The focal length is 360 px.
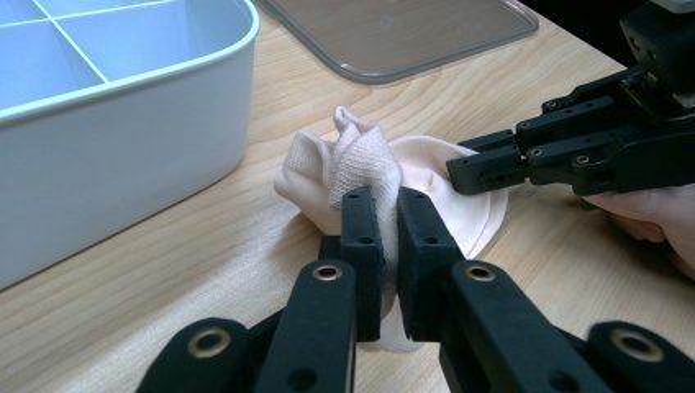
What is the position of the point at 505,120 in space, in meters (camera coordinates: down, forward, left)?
(-0.062, 0.286, -0.128)

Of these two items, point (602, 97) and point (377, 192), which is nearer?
point (377, 192)

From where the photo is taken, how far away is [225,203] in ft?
0.590

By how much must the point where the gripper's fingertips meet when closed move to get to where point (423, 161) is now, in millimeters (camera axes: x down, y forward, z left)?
(-28, 94, -35)

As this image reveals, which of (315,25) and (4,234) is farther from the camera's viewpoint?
(315,25)

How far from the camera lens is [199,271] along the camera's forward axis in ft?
0.513

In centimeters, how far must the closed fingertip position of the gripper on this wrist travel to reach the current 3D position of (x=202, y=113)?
8.1

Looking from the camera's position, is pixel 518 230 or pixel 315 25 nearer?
pixel 518 230

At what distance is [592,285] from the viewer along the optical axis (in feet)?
0.671

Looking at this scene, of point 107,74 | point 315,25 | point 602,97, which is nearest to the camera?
point 107,74

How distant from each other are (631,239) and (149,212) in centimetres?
29.1

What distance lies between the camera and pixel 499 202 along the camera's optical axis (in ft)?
0.685

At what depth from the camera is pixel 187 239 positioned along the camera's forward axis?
0.164m

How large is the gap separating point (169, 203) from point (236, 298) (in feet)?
0.183

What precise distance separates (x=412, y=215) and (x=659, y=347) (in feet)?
0.170

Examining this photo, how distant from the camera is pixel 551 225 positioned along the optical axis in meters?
0.227

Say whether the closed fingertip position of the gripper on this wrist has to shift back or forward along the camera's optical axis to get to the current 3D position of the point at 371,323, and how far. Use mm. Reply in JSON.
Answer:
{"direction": "back", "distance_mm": 34}

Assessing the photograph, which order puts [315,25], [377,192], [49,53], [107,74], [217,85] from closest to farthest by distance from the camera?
[377,192] → [217,85] → [49,53] → [107,74] → [315,25]

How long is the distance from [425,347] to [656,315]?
0.148 meters

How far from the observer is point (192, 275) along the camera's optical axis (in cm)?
15.5

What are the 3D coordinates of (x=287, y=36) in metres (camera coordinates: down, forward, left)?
(-0.129, 0.285, 0.048)

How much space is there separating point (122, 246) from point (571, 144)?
213 mm

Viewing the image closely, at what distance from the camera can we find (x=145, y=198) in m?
0.151

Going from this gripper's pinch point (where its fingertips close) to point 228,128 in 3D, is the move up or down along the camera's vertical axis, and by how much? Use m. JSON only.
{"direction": "up", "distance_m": 0.038}

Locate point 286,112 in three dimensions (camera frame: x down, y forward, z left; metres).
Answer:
(-0.055, 0.231, 0.040)

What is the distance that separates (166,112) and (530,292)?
0.194 m

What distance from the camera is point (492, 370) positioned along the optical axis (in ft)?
0.175
